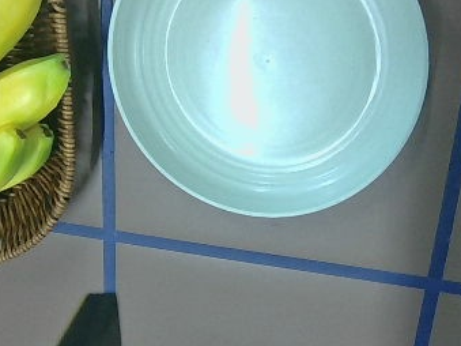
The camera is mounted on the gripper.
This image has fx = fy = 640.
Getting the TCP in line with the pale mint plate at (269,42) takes 1 inch to the left and 2 inches up.
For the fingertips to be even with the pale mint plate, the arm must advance 10 inches.
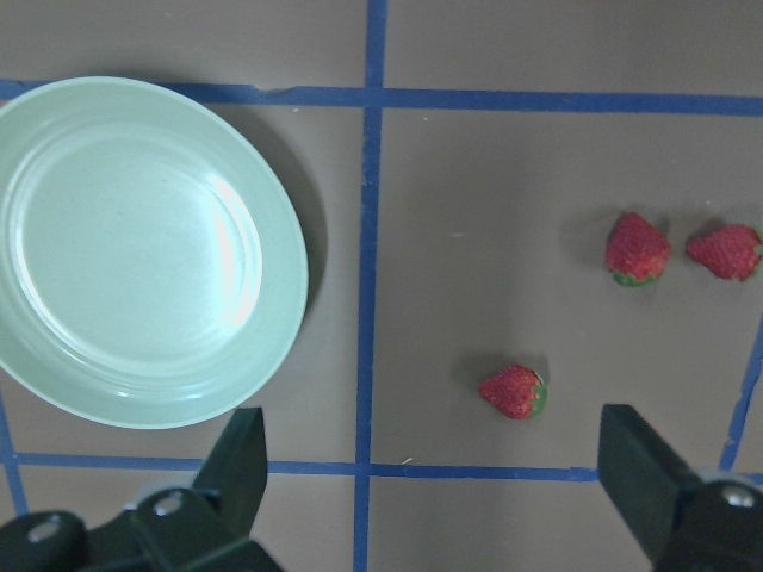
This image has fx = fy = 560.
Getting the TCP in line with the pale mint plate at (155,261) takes 6 inches to the left and 1 inch up.
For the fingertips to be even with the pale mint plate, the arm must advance 6 inches.
